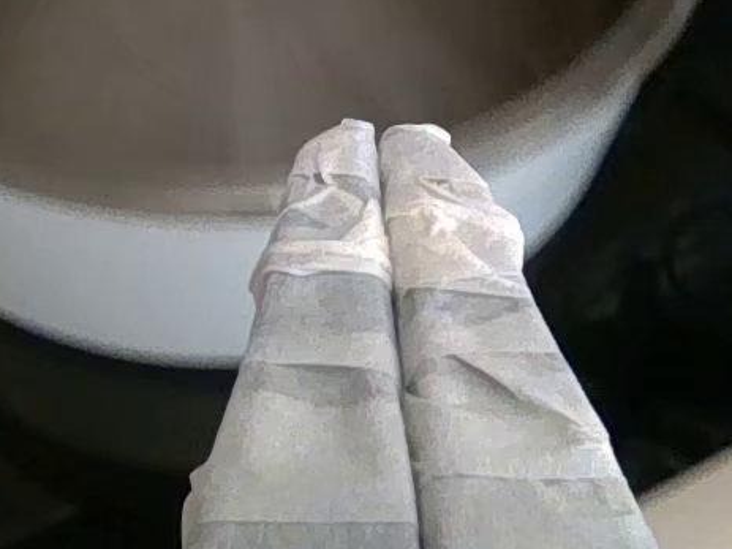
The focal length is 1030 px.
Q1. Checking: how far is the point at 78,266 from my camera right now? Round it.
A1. Approx. 29cm.

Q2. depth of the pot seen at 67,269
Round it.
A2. Approx. 29cm.

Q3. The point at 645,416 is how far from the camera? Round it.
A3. Approx. 37cm.

